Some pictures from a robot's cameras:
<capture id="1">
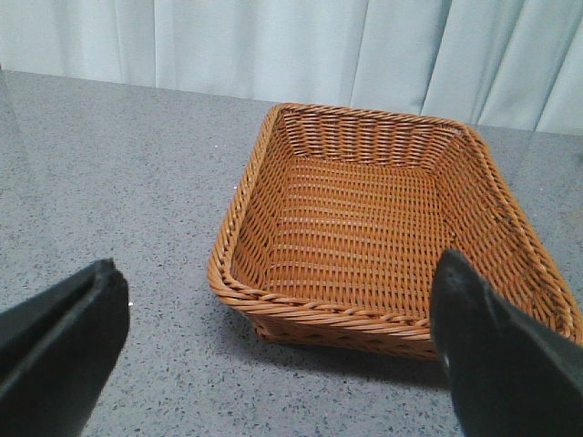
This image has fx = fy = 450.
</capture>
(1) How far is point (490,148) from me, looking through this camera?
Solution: 64.8cm
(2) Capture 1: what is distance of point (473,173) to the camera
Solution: 45.7cm
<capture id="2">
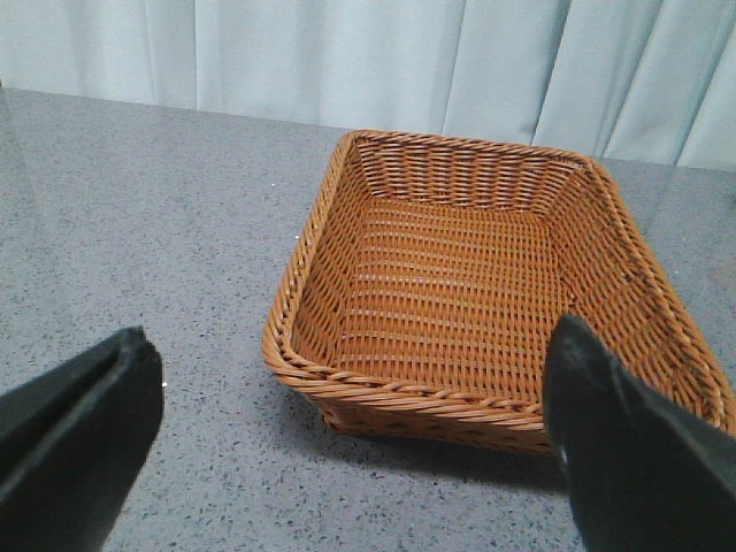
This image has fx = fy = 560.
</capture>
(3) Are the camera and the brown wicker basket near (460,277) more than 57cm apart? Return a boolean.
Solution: false
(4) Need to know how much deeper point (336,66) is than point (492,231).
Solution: 18.1cm
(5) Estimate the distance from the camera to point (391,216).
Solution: 52.1cm
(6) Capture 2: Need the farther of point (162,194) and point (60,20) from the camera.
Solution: point (60,20)
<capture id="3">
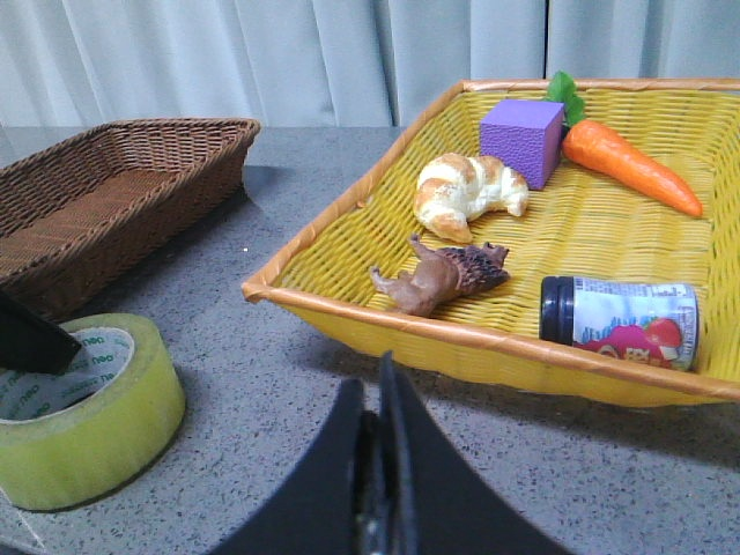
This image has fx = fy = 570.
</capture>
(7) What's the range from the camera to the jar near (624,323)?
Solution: 30.5cm
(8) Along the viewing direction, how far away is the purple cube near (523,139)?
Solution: 49.6cm
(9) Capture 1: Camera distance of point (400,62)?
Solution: 67.6cm
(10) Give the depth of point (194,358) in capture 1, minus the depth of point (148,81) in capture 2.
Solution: -40.4cm
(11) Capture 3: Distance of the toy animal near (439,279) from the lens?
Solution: 37.8cm
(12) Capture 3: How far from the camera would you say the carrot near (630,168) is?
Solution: 48.2cm
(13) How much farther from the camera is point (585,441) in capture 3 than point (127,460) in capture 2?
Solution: 21.2cm
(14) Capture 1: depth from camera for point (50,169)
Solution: 49.3cm
